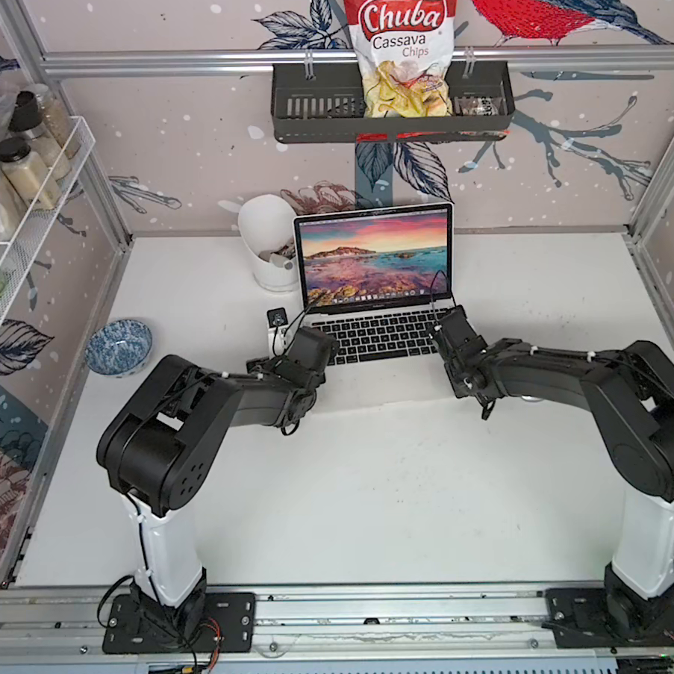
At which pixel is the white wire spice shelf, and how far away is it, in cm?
(25, 151), 76.3 cm
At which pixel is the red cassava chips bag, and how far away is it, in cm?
(404, 39), 84.0 cm
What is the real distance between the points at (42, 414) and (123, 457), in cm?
59.6
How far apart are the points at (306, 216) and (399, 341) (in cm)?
29.6
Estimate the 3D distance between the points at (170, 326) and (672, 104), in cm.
108.5
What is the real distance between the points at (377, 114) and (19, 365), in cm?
73.5
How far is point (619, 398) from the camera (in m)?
0.526
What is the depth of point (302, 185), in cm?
119.4
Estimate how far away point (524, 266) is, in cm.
118.7
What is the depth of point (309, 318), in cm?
106.9
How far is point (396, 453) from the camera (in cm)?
91.9
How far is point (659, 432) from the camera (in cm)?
51.5
